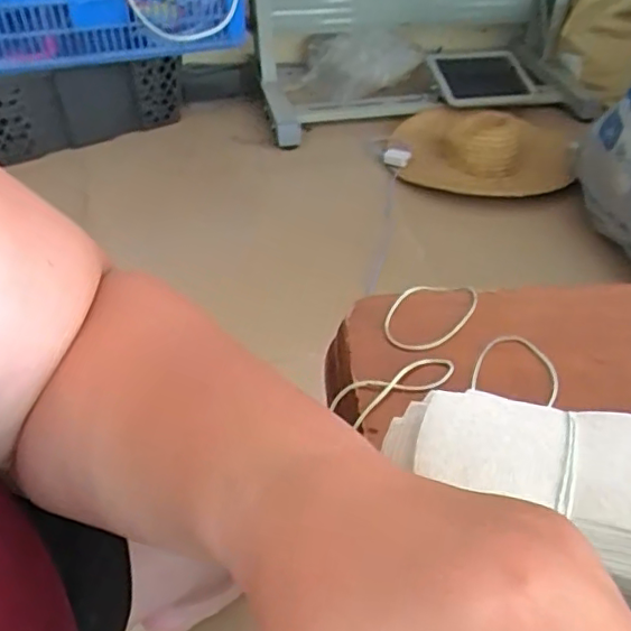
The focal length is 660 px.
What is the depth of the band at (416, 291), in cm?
43.7
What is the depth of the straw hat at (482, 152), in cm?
143.4
